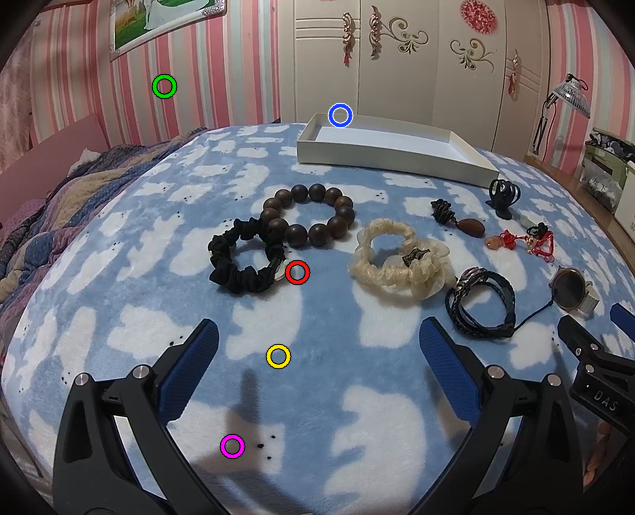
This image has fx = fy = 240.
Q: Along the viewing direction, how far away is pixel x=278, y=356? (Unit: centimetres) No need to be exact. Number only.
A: 14
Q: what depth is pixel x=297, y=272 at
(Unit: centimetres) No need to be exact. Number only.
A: 19
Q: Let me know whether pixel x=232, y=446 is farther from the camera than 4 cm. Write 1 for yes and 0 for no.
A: 1
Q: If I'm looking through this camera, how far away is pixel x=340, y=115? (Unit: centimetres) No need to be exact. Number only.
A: 49
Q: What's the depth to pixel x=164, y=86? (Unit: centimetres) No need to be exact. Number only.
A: 145
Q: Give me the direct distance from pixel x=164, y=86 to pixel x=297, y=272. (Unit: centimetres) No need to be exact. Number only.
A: 234
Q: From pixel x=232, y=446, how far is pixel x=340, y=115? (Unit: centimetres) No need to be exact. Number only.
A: 58
